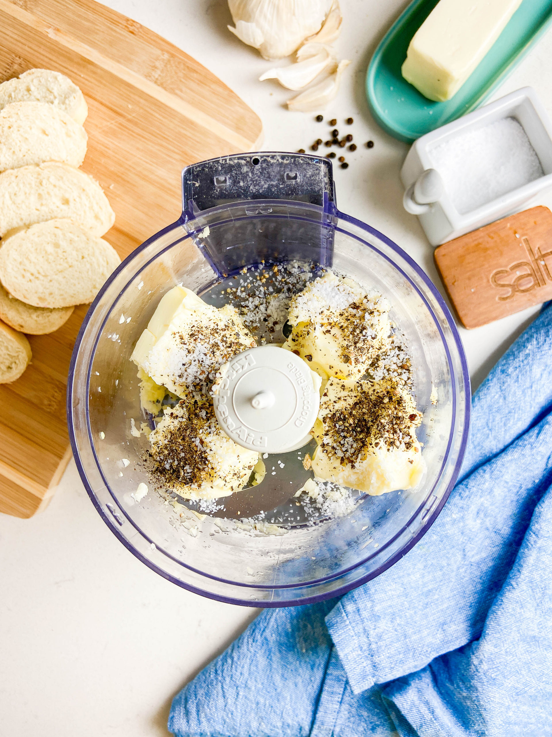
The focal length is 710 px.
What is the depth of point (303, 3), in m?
0.38
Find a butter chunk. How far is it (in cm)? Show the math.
Location: (189, 343)
Endpoints: (139, 368), (239, 316)
Size in pixels = √((239 - 139)² + (368 - 316)²) = 113 px
Real size ≈ 5.3 cm
Depth = focal length × real size / size in pixels = 710 × 5.3 / 113 = 33.3 cm
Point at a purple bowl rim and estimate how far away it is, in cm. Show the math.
Location: (320, 581)
Endpoints: (132, 551), (450, 315)
Size in pixels = √((450 - 132)² + (551 - 315)²) = 396 px
Real size ≈ 18.6 cm
Depth = focal length × real size / size in pixels = 710 × 18.6 / 396 = 33.3 cm
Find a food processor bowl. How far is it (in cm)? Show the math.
Location: (200, 262)
Endpoints: (255, 155), (266, 605)
Size in pixels = √((266 - 255)² + (605 - 155)²) = 450 px
Real size ≈ 22.5 cm
Depth = focal length × real size / size in pixels = 710 × 22.5 / 450 = 35.5 cm
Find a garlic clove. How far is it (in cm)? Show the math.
Location: (303, 69)
Endpoints: (260, 81), (335, 56)
Size in pixels = √((335 - 260)² + (81 - 56)²) = 79 px
Real size ≈ 4.4 cm
Depth = focal length × real size / size in pixels = 710 × 4.4 / 79 = 39.5 cm
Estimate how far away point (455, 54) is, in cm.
37.4
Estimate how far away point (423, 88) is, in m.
0.40
